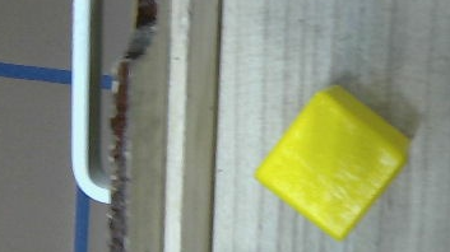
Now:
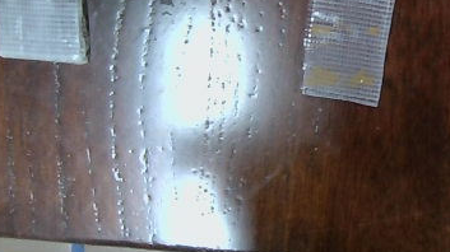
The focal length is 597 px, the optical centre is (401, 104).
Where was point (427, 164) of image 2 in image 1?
out of view
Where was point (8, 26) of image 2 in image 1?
out of view
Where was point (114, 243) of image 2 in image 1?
out of view
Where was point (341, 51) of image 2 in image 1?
out of view
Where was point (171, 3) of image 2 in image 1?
out of view
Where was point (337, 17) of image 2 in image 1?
out of view
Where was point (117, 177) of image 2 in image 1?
out of view
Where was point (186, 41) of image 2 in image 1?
out of view
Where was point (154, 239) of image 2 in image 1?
out of view
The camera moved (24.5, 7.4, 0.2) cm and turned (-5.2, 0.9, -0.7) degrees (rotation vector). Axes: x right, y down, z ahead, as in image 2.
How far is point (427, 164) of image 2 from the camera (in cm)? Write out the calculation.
Same point in image 1: out of view, so can't triangulate
Estimated depth ≈ 24.0 cm
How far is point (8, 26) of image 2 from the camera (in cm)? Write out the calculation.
Same point in image 1: out of view, so can't triangulate
Estimated depth ≈ 22.3 cm
